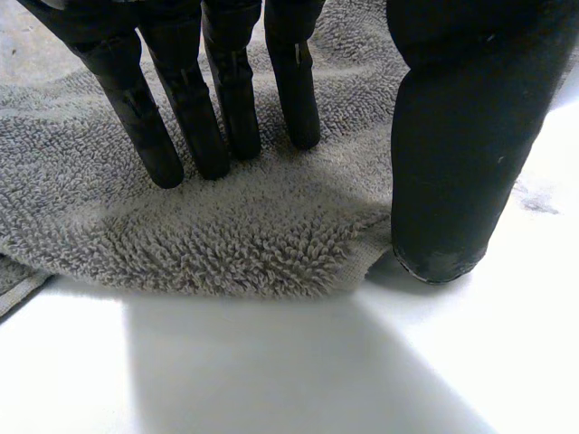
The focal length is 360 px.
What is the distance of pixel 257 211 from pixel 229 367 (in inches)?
2.05

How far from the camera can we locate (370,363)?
3.84 inches

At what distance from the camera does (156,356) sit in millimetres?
106

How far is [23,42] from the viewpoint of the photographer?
1.777 feet

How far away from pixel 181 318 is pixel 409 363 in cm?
7.0

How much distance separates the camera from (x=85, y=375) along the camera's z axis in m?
0.105

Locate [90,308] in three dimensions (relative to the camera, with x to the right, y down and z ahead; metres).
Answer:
(-0.068, 0.030, 0.120)

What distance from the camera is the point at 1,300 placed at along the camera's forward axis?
4.86 inches

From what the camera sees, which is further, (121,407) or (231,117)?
(231,117)

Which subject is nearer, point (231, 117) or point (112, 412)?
point (112, 412)

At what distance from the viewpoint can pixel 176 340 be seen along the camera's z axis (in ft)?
0.357

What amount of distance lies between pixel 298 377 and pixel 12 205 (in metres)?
0.124

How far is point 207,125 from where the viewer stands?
124 mm

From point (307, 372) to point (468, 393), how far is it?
4.2 cm

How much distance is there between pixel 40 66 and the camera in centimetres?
55.9

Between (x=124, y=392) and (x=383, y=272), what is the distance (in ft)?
0.278

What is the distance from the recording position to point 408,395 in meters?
0.091

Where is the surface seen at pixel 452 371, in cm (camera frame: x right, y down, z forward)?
(4.3, 4.0, 9.4)

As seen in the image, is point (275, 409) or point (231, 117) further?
point (231, 117)

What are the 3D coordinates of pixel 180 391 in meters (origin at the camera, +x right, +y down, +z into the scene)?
(-0.031, 0.048, 0.099)
